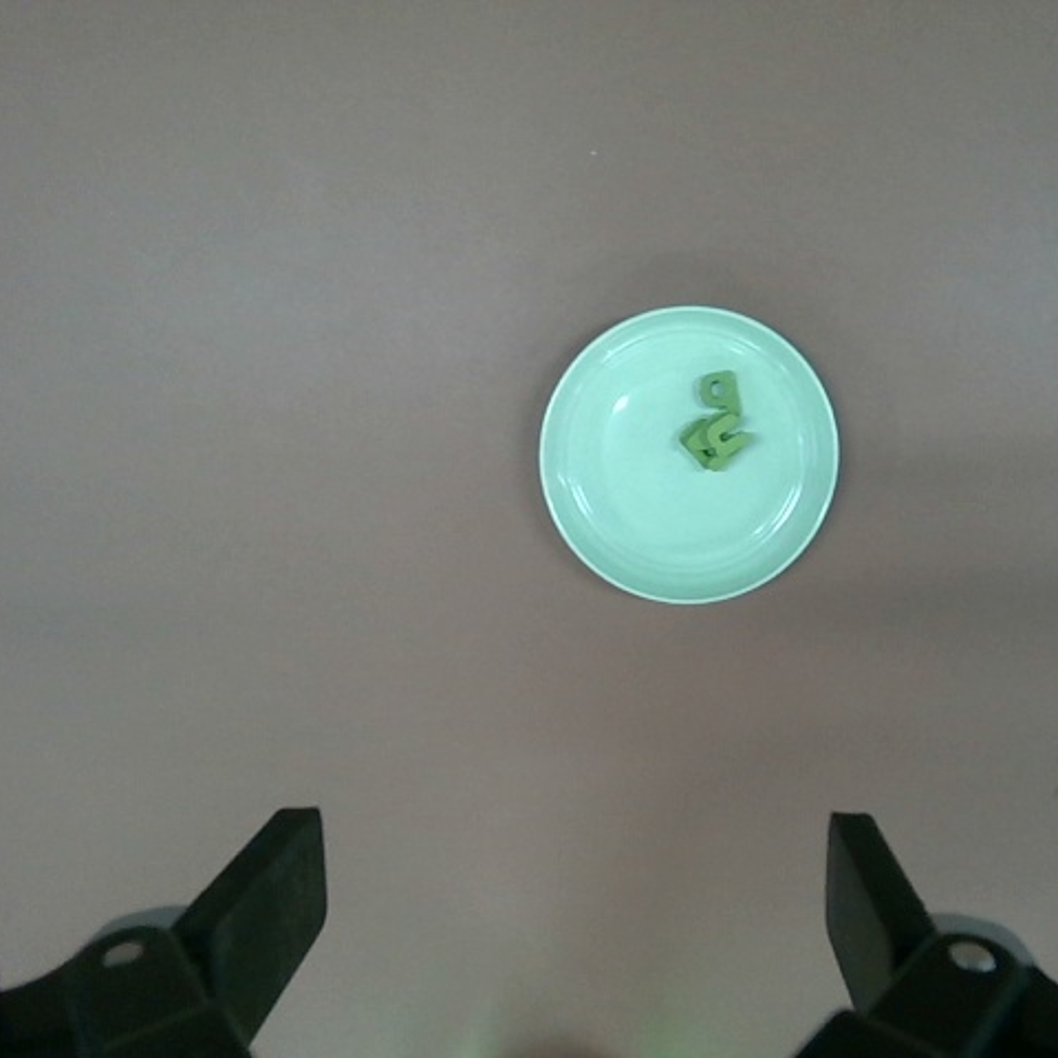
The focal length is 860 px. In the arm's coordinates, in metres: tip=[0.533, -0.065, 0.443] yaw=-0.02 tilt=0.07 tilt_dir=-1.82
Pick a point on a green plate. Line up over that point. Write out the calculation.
Green plate: pixel (662, 527)
Going straight down, the gripper lands at: (624, 528)
Gap right in the picture ≈ 0.027 m
Gap up in the picture ≈ 0.000 m
Picture right, in the arm's axes = (cos(yaw), sin(yaw)) = (cos(-0.02), sin(-0.02)) = (1.000, -0.020)
Picture up, in the arm's axes = (-sin(yaw), cos(yaw)) = (0.020, 1.000)
Move = gap right × picture right + gap up × picture up = 0.027 × (1.000, -0.020) + 0.000 × (0.020, 1.000) = (0.027, -0.001) m
New position = tip + move = (0.533, -0.065) + (0.027, -0.001) = (0.560, -0.066) m
Length of the move = √(0.027² + (-0.001)²) = 0.027 m
Lined up to begin with (within 0.02 m)? 0.027 ≥ 0.02, so no
